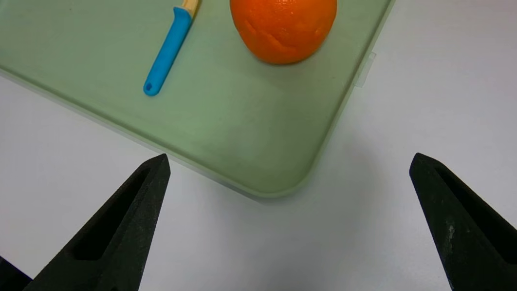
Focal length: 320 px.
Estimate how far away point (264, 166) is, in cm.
24.0
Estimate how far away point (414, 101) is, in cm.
23.0
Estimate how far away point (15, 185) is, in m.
0.282
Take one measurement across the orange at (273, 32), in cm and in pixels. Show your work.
True size ≈ 6.1 cm
Edge pixels: (239, 32), (328, 32)
Size in pixels = 328 − 239 = 89 px
